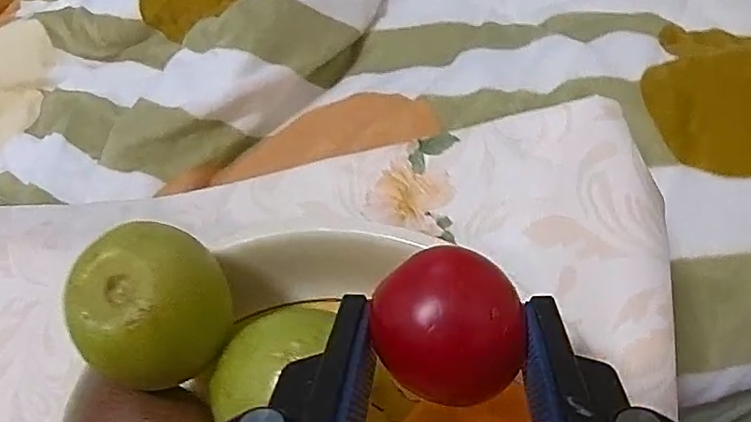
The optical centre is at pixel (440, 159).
Using a camera-centered coordinate system with x forward, y left, z up, where is the green apple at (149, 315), in metres?
(0.136, 0.079, -0.038)
